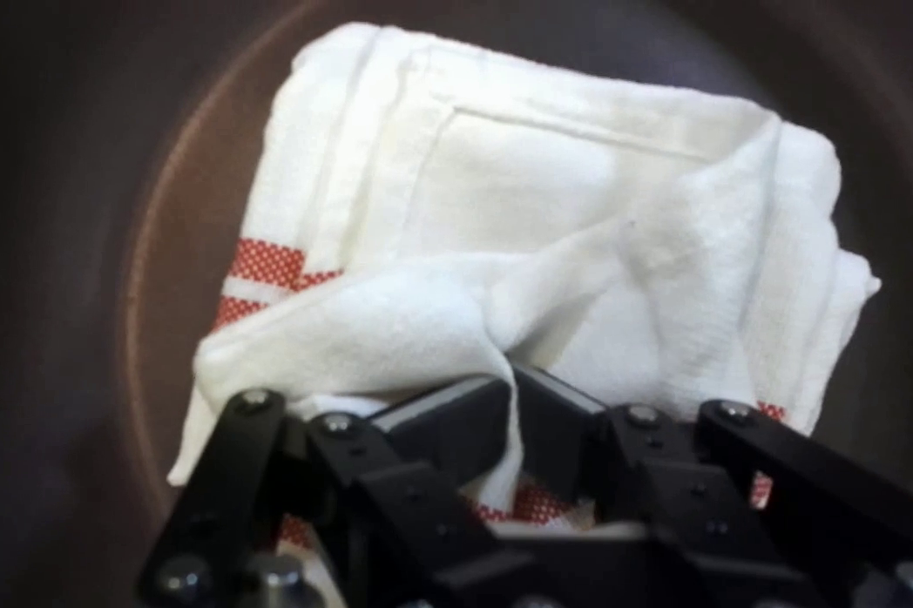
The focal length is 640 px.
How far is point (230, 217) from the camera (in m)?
0.18
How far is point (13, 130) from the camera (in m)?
0.15
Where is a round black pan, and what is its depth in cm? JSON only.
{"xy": [54, 151], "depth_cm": 15.8}
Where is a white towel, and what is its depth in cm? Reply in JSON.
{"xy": [553, 219], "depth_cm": 15.5}
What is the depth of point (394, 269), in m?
0.14
